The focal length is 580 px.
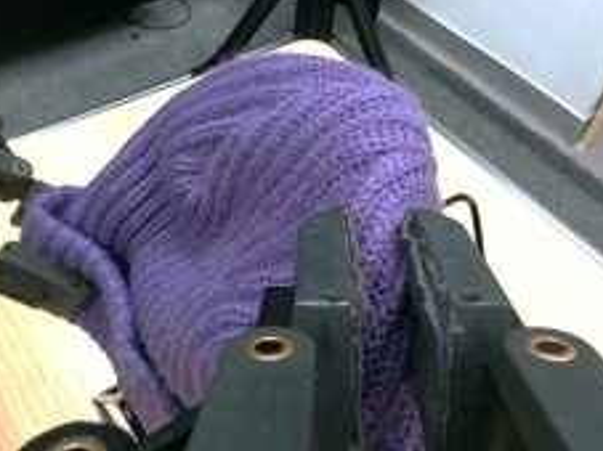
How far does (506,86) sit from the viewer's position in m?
1.511

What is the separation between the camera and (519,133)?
57.03 inches

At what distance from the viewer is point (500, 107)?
4.960 ft

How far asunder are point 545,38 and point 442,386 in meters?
1.497

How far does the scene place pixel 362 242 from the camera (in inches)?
4.11

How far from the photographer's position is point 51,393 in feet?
1.162

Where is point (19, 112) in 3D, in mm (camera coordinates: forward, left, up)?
(1357, 648, 261)

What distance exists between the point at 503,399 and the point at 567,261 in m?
0.421

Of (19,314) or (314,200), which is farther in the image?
(19,314)

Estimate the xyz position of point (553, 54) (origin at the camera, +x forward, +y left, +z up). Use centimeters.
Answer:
(137.6, -61.8, 41.9)

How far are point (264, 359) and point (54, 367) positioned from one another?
0.340 metres

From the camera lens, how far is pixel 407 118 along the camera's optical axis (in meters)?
0.134

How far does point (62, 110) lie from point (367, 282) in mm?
1429

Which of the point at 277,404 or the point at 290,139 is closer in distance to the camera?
the point at 277,404

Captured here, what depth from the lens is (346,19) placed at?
5.563ft

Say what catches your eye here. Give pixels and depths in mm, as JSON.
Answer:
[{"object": "knit", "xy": [383, 301], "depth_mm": 96}]

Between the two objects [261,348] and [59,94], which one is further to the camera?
[59,94]

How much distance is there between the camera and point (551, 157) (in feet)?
4.588
